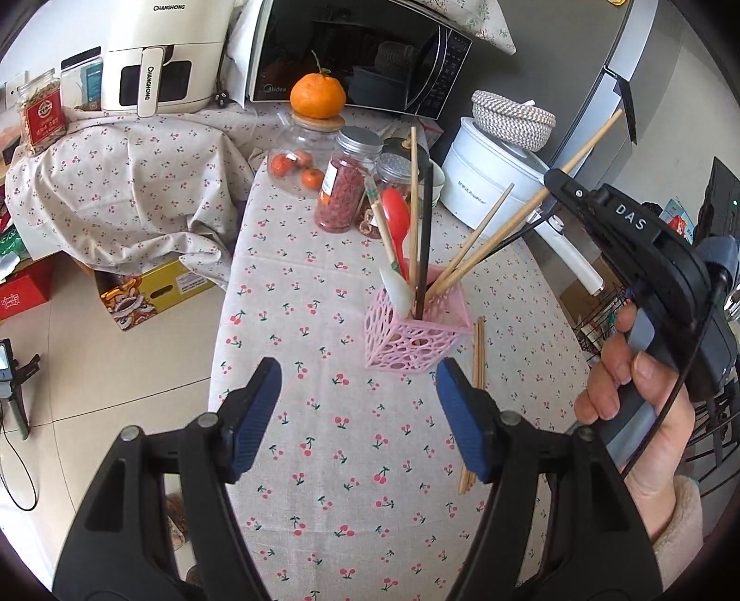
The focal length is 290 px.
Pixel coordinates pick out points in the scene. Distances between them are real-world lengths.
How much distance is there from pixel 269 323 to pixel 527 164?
20.27 inches

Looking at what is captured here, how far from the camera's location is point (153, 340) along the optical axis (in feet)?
1.69

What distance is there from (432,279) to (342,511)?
238 mm

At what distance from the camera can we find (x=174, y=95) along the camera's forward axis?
321 millimetres

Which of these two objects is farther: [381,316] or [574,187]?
[381,316]

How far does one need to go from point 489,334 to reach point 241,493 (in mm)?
368

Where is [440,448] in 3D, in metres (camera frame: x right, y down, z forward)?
(0.087, 0.166, 0.257)

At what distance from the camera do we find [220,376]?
0.802ft

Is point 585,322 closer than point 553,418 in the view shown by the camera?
No

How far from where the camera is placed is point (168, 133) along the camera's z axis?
344mm

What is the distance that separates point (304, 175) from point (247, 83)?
204 mm

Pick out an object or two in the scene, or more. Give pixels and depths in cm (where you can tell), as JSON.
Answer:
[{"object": "pink holder", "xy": [419, 333], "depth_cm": 24.1}, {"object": "air fryer", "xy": [157, 60]}]

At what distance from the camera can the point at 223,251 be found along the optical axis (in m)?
0.54

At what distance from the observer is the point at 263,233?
0.37 meters

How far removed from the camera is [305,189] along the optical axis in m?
0.42

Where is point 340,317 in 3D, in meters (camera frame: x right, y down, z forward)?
(-0.019, 0.031, 0.326)

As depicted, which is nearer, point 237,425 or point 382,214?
point 237,425

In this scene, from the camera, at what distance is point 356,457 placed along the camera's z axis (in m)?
0.23
